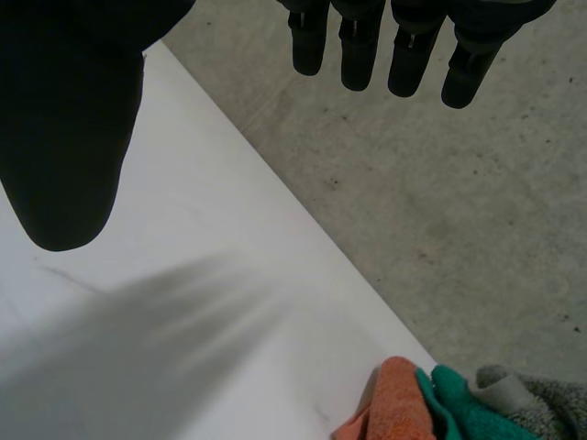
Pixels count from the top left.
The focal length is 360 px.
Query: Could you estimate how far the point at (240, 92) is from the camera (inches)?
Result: I'd say 28.5 in.
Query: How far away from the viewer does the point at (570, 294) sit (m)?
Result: I'd estimate 0.558 m.
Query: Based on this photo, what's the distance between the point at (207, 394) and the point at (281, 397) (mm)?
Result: Around 71 mm.
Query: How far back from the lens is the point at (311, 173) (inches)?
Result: Estimated at 27.1 in.
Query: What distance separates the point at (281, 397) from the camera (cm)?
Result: Looks like 27.6 cm.
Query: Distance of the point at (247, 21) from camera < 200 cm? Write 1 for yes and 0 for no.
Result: 1
